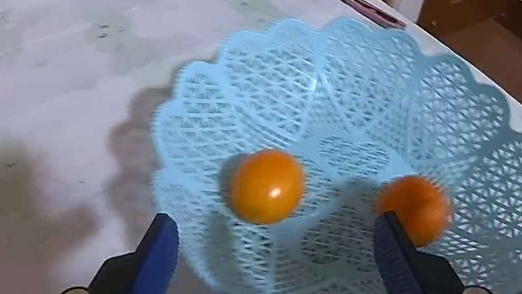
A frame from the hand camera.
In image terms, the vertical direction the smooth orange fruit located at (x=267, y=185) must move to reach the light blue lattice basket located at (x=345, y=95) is up.
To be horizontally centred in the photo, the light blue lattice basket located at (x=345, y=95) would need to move left.
